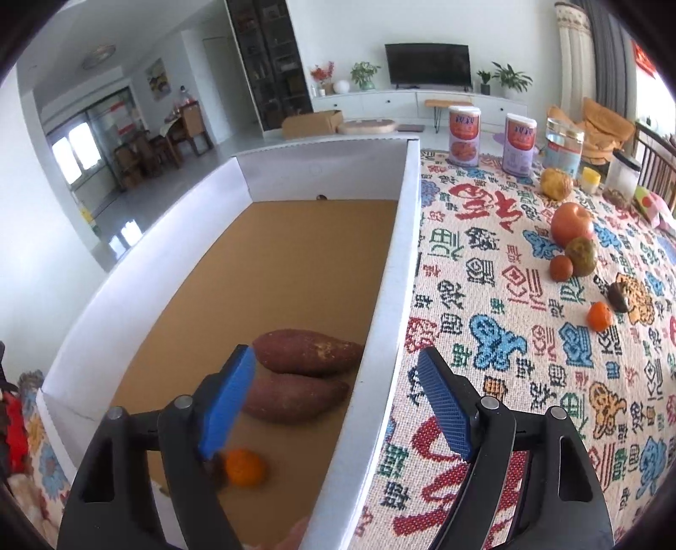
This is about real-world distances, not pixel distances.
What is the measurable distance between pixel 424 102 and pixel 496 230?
2.653 m

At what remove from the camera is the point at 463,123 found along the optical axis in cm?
37.9

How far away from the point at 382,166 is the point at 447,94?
8.631 feet

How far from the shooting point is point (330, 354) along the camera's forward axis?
0.625 feet

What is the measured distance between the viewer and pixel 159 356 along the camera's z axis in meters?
0.245

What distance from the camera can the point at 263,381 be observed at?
0.183m

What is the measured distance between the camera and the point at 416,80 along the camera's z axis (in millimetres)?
2085

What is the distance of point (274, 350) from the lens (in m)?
0.195

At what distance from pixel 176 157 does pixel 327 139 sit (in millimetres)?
4264

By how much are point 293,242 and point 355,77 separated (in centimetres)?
293.0

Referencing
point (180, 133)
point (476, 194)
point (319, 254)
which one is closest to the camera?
point (319, 254)

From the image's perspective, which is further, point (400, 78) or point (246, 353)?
point (400, 78)

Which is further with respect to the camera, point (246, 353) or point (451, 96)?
point (451, 96)

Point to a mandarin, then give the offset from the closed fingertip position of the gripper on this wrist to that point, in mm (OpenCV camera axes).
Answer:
(245, 466), offset (-62, 96, 11)

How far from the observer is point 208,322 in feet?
0.890

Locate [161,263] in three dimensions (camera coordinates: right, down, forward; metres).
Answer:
(-0.230, -0.022, 0.291)

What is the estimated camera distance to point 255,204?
44.8 centimetres

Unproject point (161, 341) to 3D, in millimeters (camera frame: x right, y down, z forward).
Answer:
(-211, 75, 261)

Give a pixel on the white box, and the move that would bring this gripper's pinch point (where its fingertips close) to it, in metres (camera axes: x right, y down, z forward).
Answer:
(406, 237), offset (0.047, -0.062, 0.033)
